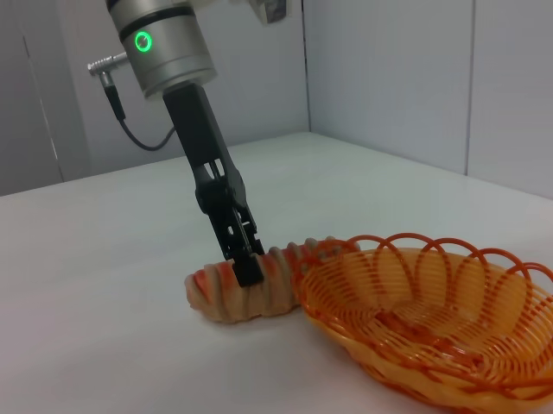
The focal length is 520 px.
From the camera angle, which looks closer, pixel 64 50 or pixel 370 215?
pixel 370 215

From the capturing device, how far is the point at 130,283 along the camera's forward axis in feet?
1.59

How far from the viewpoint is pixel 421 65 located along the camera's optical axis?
713mm

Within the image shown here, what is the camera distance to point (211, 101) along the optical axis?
0.94m

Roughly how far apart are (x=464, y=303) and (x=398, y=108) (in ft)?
1.52

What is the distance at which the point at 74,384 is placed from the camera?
0.35 meters

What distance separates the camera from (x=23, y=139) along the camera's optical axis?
3.213 feet

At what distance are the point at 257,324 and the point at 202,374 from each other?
6.4cm

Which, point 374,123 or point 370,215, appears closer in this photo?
point 370,215

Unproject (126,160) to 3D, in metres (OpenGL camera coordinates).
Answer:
(-0.270, 0.082, -0.909)

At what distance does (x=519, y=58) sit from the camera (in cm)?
57.3

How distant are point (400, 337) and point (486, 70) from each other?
1.310 ft

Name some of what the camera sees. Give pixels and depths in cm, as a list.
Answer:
- basket (415, 320): 36.6 cm
- loaf (220, 298): 39.2 cm

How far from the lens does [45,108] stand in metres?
0.97

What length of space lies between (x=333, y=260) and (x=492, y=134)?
340mm

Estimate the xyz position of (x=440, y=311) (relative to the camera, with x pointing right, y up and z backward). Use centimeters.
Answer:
(11.1, -7.3, -37.1)

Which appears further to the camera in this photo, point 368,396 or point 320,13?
point 320,13

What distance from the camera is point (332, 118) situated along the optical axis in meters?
0.95
